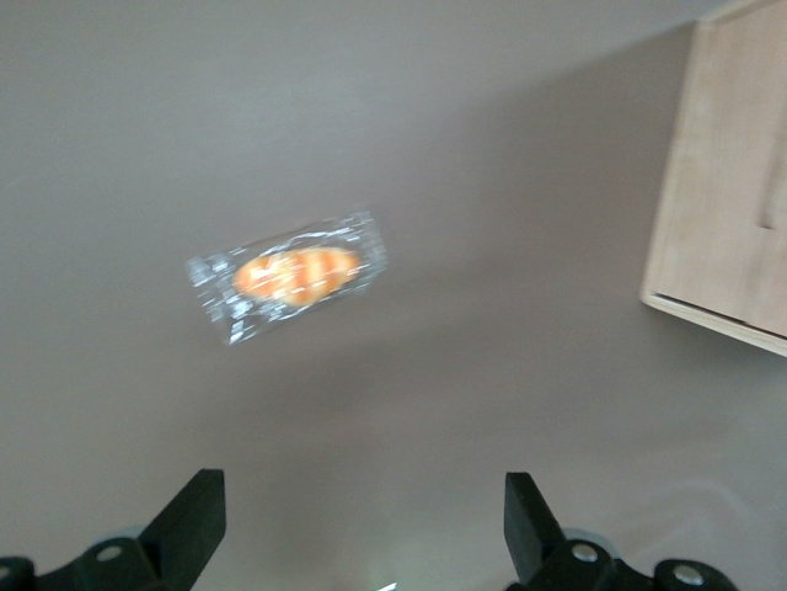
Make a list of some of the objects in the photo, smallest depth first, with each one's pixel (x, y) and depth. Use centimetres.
- light wooden cabinet: [717, 261], 50.3 cm
- plastic wrapped bread: [249, 289], 50.7 cm

